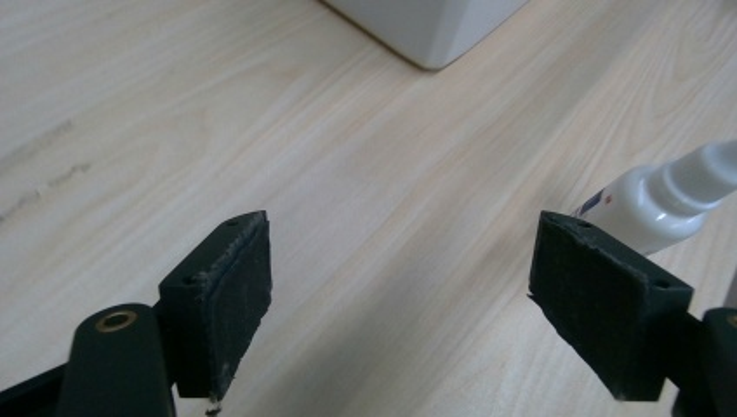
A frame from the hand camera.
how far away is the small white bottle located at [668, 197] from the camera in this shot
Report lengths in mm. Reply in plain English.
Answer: From the viewpoint of this photo, the small white bottle located at [668, 197] is 126 mm away.
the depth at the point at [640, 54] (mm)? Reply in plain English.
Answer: The point at [640, 54] lies at roughly 251 mm from the camera.
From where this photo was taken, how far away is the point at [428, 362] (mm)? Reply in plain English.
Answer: The camera depth at the point at [428, 362] is 150 mm.
